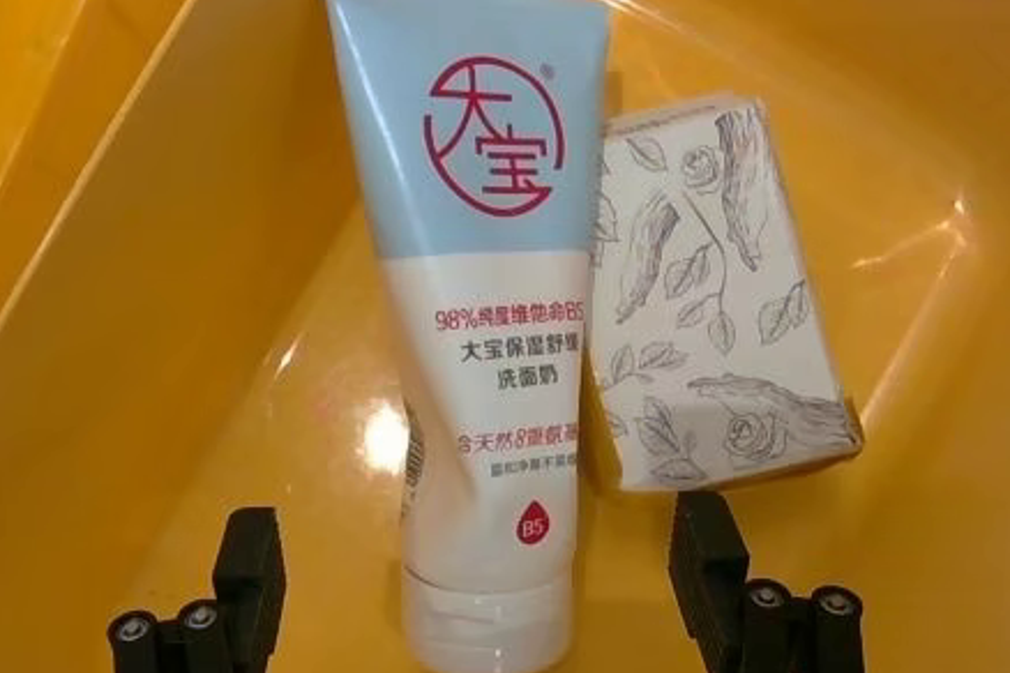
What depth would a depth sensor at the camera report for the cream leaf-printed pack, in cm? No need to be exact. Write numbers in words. Twenty-two centimetres.
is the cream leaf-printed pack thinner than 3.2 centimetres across No.
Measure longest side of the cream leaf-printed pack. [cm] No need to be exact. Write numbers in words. Nine centimetres.
